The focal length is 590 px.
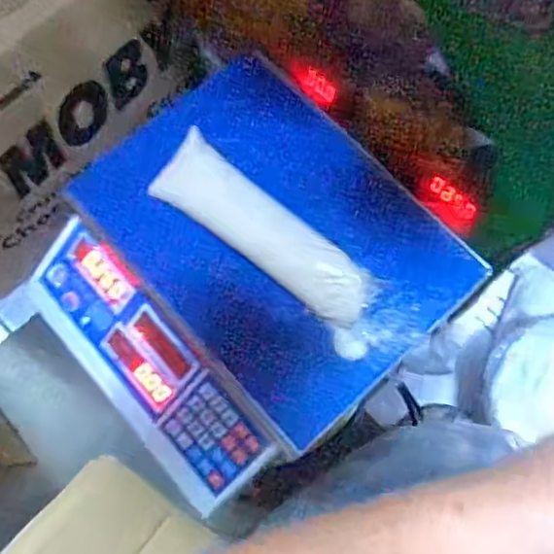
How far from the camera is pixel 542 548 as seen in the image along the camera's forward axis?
0.218 m

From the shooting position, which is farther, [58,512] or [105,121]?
[105,121]

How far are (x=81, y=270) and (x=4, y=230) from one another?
0.289 meters

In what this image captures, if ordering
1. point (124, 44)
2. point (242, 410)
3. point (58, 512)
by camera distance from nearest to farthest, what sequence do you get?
point (242, 410) → point (58, 512) → point (124, 44)

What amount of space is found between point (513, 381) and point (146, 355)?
0.450 metres

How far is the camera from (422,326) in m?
0.478

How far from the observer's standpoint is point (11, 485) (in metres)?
0.861

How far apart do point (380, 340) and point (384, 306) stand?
0.028m

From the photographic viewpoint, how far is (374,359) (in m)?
0.470

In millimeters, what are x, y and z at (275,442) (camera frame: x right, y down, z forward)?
(-1, 133, 471)

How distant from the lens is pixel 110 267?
1.695ft

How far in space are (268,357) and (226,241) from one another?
103 millimetres

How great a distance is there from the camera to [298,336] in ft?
1.580

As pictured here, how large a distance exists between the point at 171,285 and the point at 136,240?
0.163 feet

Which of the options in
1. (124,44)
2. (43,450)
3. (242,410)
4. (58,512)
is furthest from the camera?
(43,450)

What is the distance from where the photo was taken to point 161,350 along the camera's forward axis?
0.508 metres

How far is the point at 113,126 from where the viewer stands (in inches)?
29.78

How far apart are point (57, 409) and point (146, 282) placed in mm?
498

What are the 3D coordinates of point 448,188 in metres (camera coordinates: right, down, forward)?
(0.163, -0.085, 0.561)

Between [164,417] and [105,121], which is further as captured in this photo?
[105,121]

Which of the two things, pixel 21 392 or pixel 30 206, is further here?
pixel 21 392

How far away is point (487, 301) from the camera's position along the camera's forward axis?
892 mm

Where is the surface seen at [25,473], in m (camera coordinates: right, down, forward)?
(-0.374, 0.293, 0.877)
